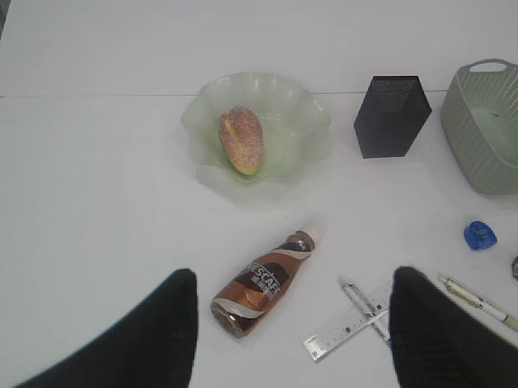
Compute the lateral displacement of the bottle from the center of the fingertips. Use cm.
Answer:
Left 4.3 centimeters
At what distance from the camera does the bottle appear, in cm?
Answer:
Around 50.2 centimeters
